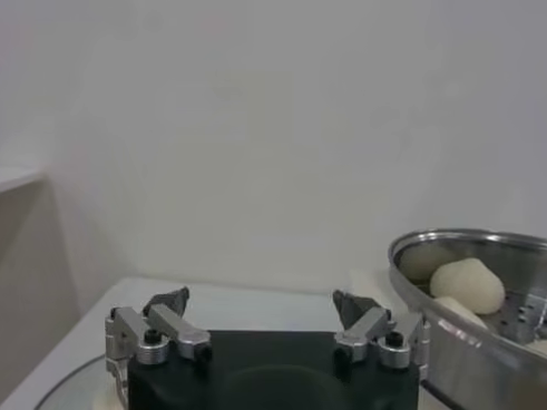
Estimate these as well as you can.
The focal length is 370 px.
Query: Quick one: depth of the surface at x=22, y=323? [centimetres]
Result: The range from the camera to the surface at x=22, y=323 is 79.8 centimetres.
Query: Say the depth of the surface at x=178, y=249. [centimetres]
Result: From where the picture was taken, the surface at x=178, y=249 is about 72.6 centimetres away.
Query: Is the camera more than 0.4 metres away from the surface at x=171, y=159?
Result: yes
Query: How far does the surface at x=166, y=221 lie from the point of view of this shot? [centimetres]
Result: Seen from the camera, the surface at x=166, y=221 lies at a depth of 71.4 centimetres.
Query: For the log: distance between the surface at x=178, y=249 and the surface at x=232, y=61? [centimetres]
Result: A string stretched from the surface at x=178, y=249 to the surface at x=232, y=61 would measure 36.9 centimetres.
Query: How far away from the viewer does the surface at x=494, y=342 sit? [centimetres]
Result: In camera coordinates, the surface at x=494, y=342 has a depth of 25.7 centimetres.
